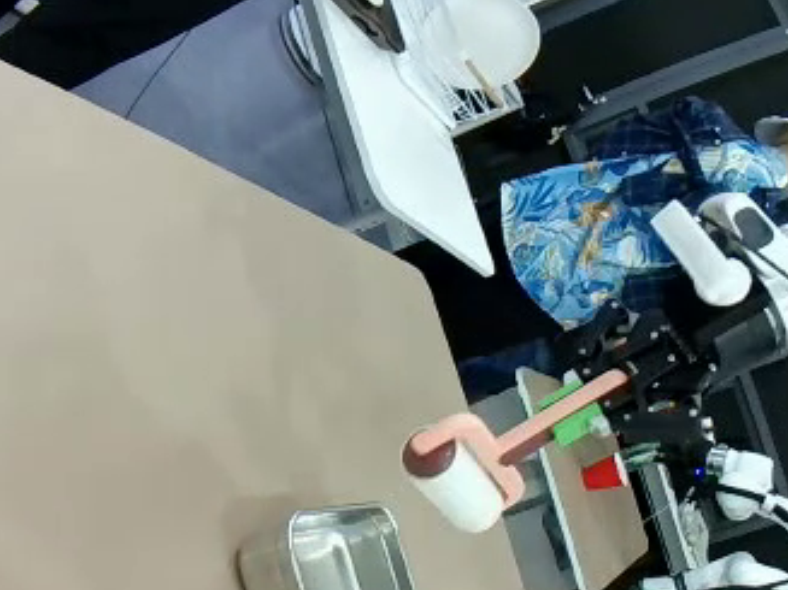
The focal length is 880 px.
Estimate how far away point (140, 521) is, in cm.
53.4
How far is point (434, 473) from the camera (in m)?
0.60
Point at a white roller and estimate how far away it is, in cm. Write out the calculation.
Pixel: (463, 492)
Opposite edges: (438, 511), (486, 474)
Size in pixels = √((486 - 438)² + (511 - 474)²) = 61 px
Actual size ≈ 4.4 cm
Distance from the camera = focal length · actual size / size in pixels = 880 · 4.4 / 61 = 63.5 cm
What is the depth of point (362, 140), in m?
1.28
